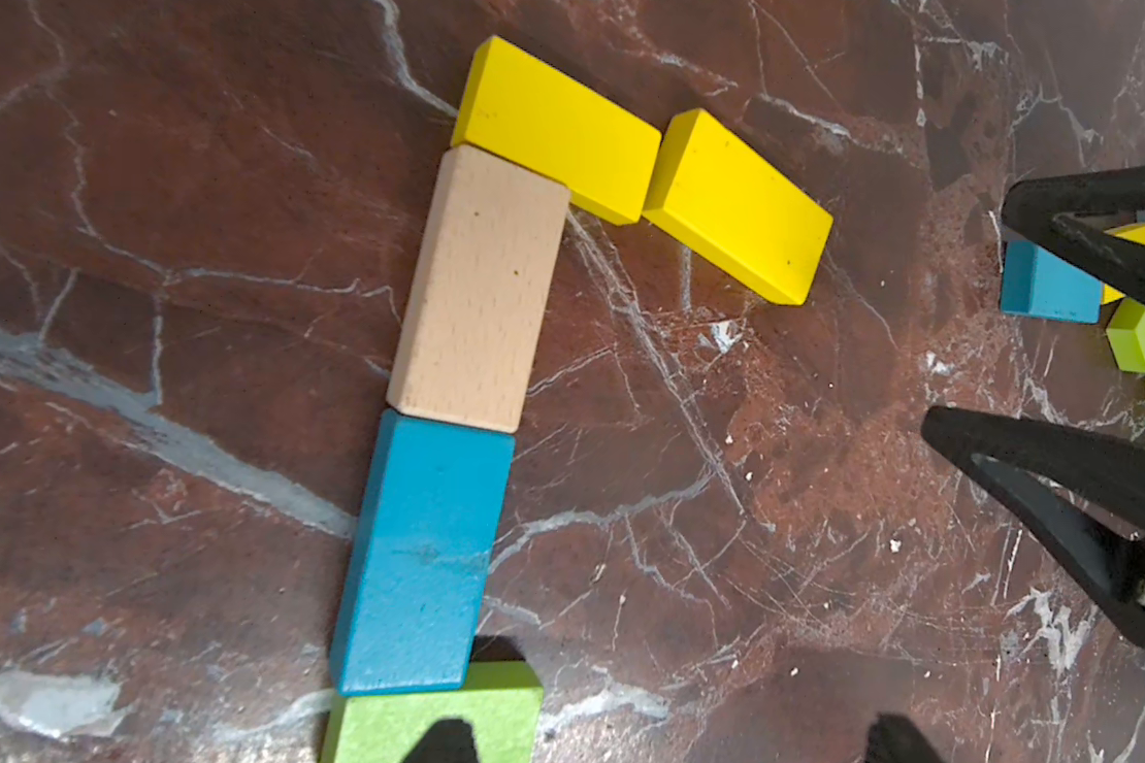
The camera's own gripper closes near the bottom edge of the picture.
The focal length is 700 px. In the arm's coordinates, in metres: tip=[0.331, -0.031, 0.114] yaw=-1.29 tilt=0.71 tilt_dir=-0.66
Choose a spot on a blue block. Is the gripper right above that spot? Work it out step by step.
Blue block: pixel (438, 477)
Spot straight below the gripper: (464, 559)
Gap right in the picture ≈ -0.006 m
Gap up in the picture ≈ 0.019 m
Picture right, in the arm's axes = (cos(yaw), sin(yaw)) = (cos(-1.29), sin(-1.29)) = (0.277, -0.961)
Picture up, in the arm's axes = (-sin(yaw), cos(yaw)) = (0.961, 0.277)
Move = gap right × picture right + gap up × picture up = -0.006 × (0.277, -0.961) + 0.019 × (0.961, 0.277) = (0.017, 0.011) m
Target = tip + move = (0.331, -0.031) + (0.017, 0.011) = (0.348, -0.020) m
Distance to move = √(0.017² + 0.011²) = 0.02025 m
Lined up (within 0.02 m)? 0.02025 ≥ 0.02, so no
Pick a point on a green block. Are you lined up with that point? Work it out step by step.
Green block: pixel (377, 727)
Spot straight below the gripper: (464, 559)
Gap right in the picture ≈ -0.020 m
Gap up in the picture ≈ -0.035 m
Picture right, in the arm's axes = (cos(yaw), sin(yaw)) = (cos(-1.29), sin(-1.29)) = (0.277, -0.961)
Picture up, in the arm's axes = (-sin(yaw), cos(yaw)) = (0.961, 0.277)
Move = gap right × picture right + gap up × picture up = -0.020 × (0.277, -0.961) + (-0.035) × (0.961, 0.277) = (-0.039, 0.010) m
Target = tip + move = (0.331, -0.031) + (-0.039, 0.010) = (0.292, -0.021) m
Distance to move = √((-0.039)² + 0.010²) = 0.040 m
Lined up (within 0.02 m)? 0.040 ≥ 0.02, so no
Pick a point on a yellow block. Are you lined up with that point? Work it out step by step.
Yellow block: pixel (534, 117)
Spot straight below the gripper: (464, 559)
Gap right in the picture ≈ 0.018 m
Gap up in the picture ≈ 0.100 m
Picture right, in the arm's axes = (cos(yaw), sin(yaw)) = (cos(-1.29), sin(-1.29)) = (0.277, -0.961)
Picture up, in the arm's axes = (-sin(yaw), cos(yaw)) = (0.961, 0.277)
Move = gap right × picture right + gap up × picture up = 0.018 × (0.277, -0.961) + 0.100 × (0.961, 0.277) = (0.101, 0.010) m
Target = tip + move = (0.331, -0.031) + (0.101, 0.010) = (0.432, -0.021) m
Distance to move = √(0.101² + 0.010²) = 0.101 m
Lined up (within 0.02 m)? 0.101 ≥ 0.02, so no
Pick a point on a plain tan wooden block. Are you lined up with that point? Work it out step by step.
Plain tan wooden block: pixel (472, 319)
Spot straight below the gripper: (464, 559)
Gap right in the picture ≈ 0.002 m
Gap up in the picture ≈ 0.055 m
Picture right, in the arm's axes = (cos(yaw), sin(yaw)) = (cos(-1.29), sin(-1.29)) = (0.277, -0.961)
Picture up, in the arm's axes = (-sin(yaw), cos(yaw)) = (0.961, 0.277)
Move = gap right × picture right + gap up × picture up = 0.002 × (0.277, -0.961) + 0.055 × (0.961, 0.277) = (0.053, 0.013) m
Target = tip + move = (0.331, -0.031) + (0.053, 0.013) = (0.384, -0.018) m
Distance to move = √(0.053² + 0.013²) = 0.055 m
Lined up (within 0.02 m)? 0.055 ≥ 0.02, so no
